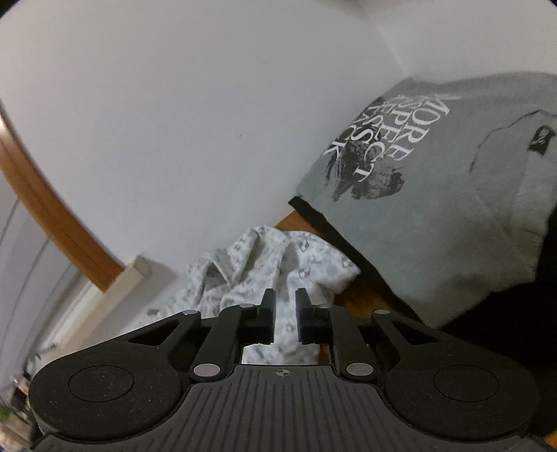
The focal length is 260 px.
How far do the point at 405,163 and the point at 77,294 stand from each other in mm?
675

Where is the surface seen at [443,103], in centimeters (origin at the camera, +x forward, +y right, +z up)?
(24.1, 18.9, 15.3)

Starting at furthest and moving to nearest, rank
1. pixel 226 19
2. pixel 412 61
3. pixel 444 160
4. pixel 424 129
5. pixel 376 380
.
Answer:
pixel 412 61 > pixel 226 19 > pixel 424 129 > pixel 444 160 > pixel 376 380

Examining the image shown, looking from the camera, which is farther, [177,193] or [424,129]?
[177,193]

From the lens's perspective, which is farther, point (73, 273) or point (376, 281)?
point (73, 273)

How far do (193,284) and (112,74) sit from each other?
0.337m

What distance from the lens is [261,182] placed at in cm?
39.0

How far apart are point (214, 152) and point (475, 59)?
0.413m

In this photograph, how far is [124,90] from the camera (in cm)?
28.7

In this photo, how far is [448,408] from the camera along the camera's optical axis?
0.037 metres

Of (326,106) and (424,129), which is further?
(326,106)

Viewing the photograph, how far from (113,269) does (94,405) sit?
16.17 inches

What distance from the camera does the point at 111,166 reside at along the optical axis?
0.319 m

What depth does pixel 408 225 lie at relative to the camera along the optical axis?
0.172m

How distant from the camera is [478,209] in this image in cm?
12.4

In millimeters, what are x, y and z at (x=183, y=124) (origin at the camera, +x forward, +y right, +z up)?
(332, -145, 154)

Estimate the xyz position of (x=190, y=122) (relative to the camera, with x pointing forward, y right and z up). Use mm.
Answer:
(334, -135, 158)

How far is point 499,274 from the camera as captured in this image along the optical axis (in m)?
0.097

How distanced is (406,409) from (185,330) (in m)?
0.066

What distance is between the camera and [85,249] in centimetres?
33.7

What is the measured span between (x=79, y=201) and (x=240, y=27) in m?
0.365

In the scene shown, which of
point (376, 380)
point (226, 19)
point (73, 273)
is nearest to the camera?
point (376, 380)

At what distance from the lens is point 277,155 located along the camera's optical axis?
383mm
